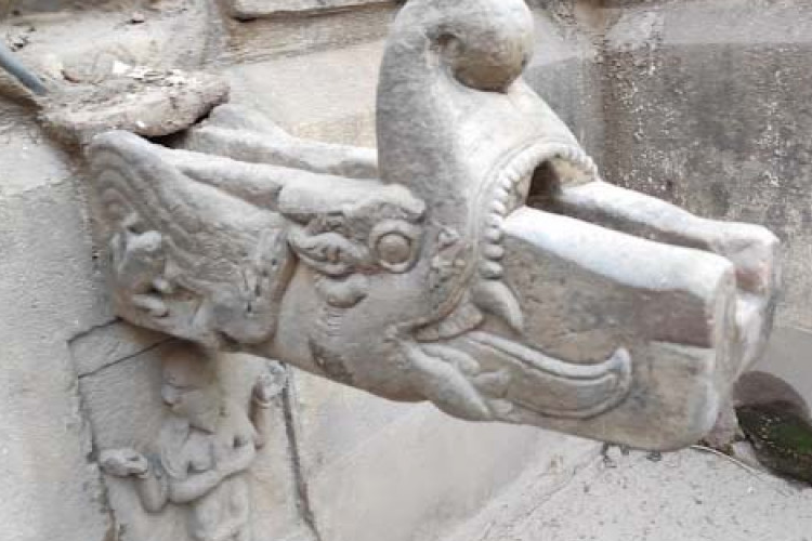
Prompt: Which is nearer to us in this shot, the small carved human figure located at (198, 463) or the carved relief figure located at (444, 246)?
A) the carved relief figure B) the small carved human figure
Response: A)

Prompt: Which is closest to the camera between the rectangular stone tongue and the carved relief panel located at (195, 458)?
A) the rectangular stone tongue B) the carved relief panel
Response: A)

